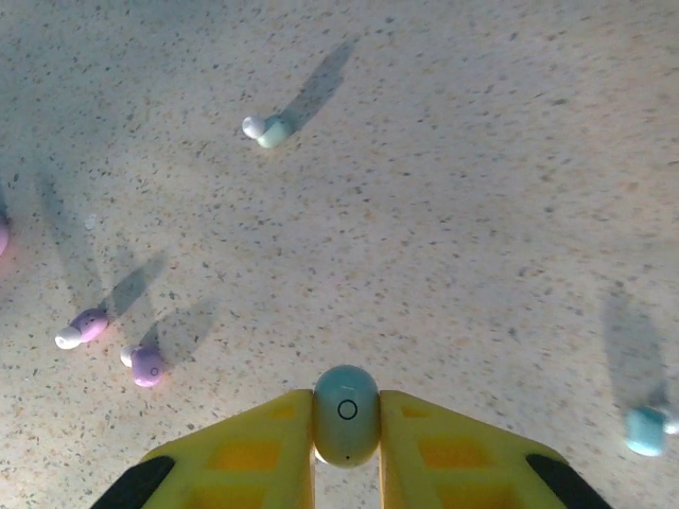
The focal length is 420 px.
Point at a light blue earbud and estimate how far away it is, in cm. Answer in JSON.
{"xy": [645, 429], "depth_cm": 18.9}
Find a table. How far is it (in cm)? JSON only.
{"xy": [477, 212], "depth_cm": 22.4}
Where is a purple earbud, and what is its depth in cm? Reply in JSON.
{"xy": [83, 329], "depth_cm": 23.1}
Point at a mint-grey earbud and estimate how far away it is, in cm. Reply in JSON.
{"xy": [346, 408], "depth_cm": 8.5}
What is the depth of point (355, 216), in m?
0.233
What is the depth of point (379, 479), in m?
0.213
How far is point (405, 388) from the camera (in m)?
0.217
